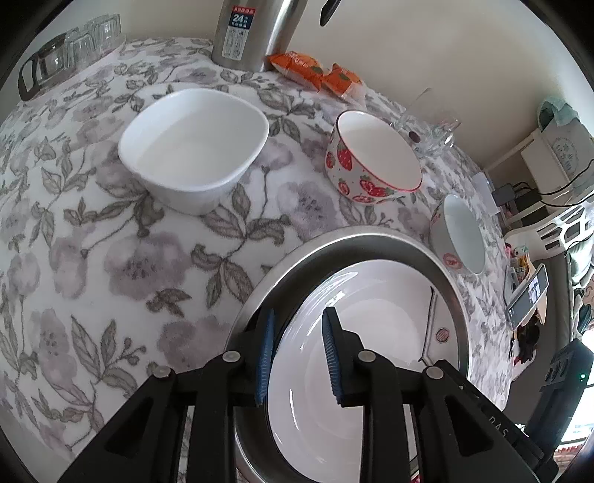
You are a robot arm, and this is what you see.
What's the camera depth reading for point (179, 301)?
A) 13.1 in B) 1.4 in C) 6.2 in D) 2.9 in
C) 6.2 in
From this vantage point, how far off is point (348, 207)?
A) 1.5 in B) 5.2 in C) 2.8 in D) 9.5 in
D) 9.5 in
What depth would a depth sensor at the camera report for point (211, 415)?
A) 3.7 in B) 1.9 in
B) 1.9 in
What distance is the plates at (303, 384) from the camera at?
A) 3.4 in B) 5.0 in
B) 5.0 in
